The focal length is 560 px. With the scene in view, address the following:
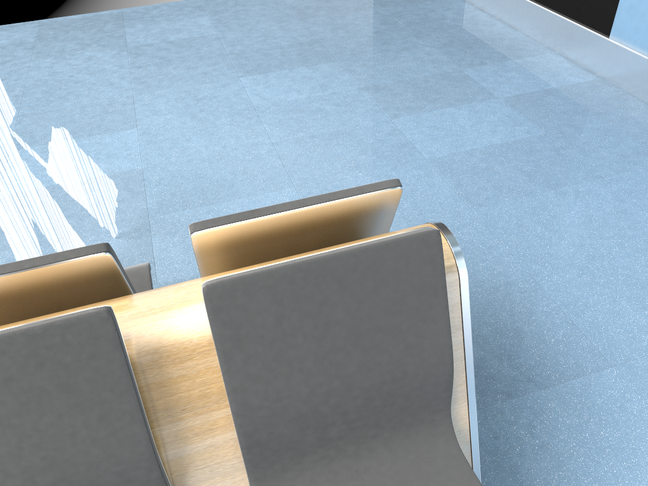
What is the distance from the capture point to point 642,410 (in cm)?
181

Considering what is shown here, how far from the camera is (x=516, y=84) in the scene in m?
3.69

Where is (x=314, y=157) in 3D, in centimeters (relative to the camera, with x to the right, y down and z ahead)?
(-5, -47, 310)

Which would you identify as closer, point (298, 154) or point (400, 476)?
point (400, 476)

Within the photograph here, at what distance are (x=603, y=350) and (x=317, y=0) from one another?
14.2 feet

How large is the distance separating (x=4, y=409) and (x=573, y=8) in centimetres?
466

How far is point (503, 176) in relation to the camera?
287 centimetres

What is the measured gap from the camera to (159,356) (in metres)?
1.13

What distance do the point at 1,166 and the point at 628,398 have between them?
2.22 meters

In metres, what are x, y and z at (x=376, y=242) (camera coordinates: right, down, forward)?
(0.11, 0.00, 1.12)

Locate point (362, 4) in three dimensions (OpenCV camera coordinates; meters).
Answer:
(0.35, -2.18, 5.12)

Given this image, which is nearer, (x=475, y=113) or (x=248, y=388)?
(x=248, y=388)

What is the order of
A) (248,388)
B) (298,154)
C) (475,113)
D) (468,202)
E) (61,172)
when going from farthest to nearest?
(475,113) → (298,154) → (468,202) → (61,172) → (248,388)

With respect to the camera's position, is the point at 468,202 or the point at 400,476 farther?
the point at 468,202

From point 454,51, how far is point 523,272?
242cm

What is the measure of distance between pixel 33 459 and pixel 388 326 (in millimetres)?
722

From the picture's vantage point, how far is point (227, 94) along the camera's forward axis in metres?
3.78

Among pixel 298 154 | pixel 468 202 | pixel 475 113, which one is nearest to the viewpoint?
pixel 468 202

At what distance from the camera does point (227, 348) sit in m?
1.09

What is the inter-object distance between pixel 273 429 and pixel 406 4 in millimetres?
4729

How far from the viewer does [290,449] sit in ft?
4.01

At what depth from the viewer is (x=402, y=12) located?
4910 mm

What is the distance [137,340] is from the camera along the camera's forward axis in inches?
44.0
